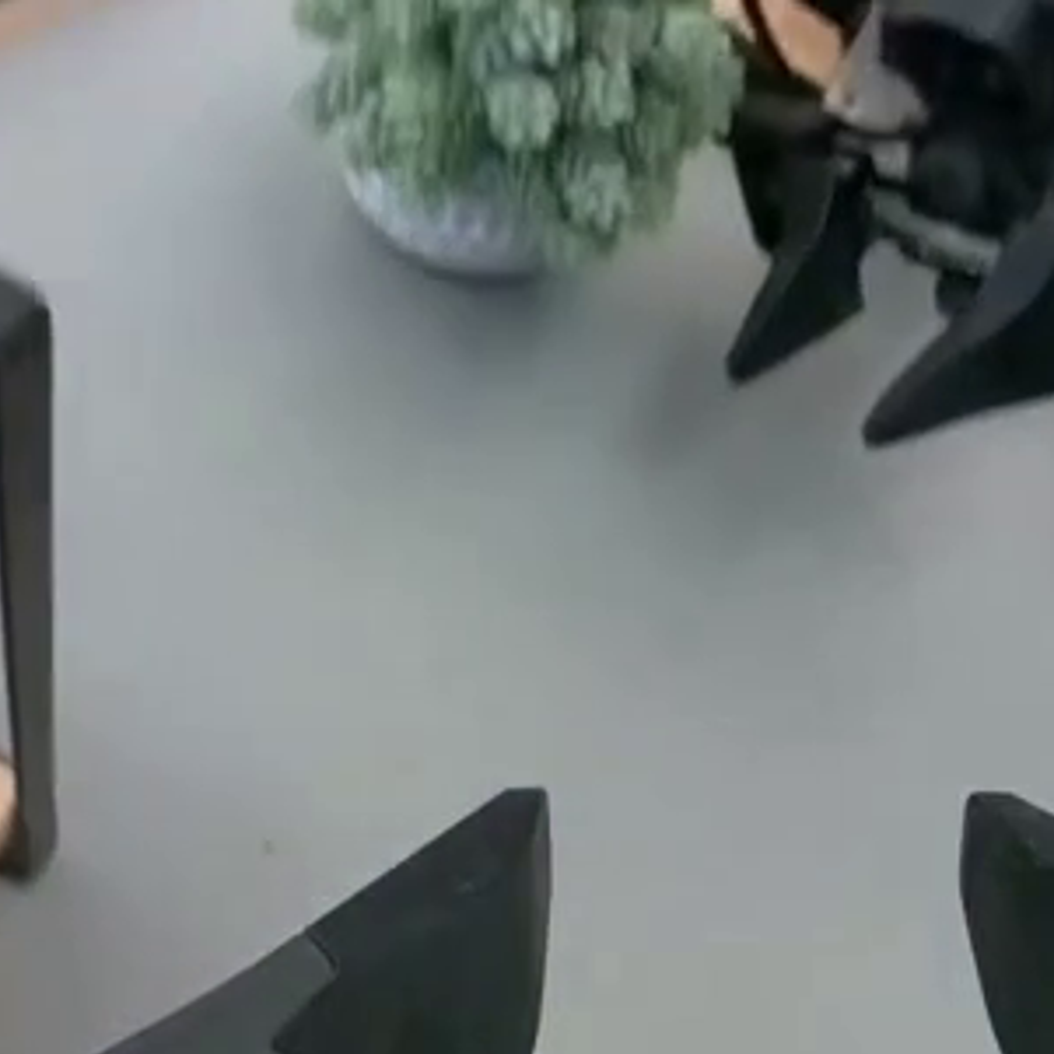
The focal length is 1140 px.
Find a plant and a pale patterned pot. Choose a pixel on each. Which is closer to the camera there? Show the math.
Plant: at (544, 103), depth ≈ 32.4 cm
Pale patterned pot: at (463, 232), depth ≈ 39.2 cm
Comparison: 32.4 < 39.2
Answer: plant
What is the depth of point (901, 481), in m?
0.463
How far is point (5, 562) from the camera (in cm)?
15.9
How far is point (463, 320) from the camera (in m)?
0.411
